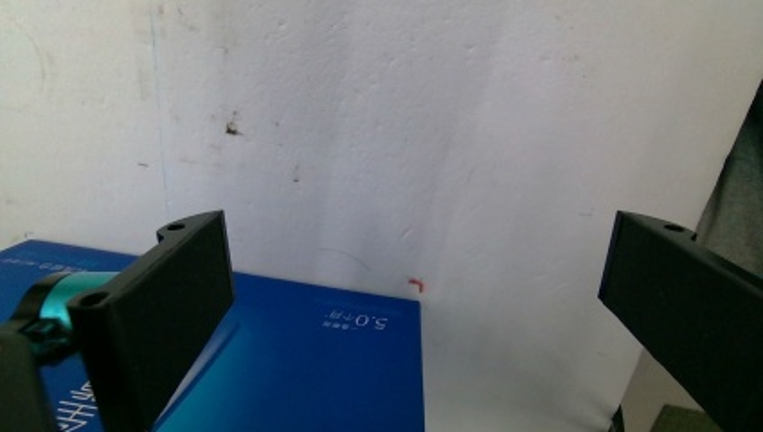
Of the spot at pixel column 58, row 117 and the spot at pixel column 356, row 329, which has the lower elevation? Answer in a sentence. Of the spot at pixel column 58, row 117 and the spot at pixel column 356, row 329, the spot at pixel column 58, row 117 is lower.
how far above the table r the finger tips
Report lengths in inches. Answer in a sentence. The fingertips are 4.0 in off the table.
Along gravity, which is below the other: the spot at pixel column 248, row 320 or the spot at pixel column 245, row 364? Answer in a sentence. The one that's lower is the spot at pixel column 248, row 320.
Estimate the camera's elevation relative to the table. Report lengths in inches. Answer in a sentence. The camera is 8.1 in above the table.
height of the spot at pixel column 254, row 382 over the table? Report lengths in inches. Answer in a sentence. The spot at pixel column 254, row 382 is 3.2 in above the table.
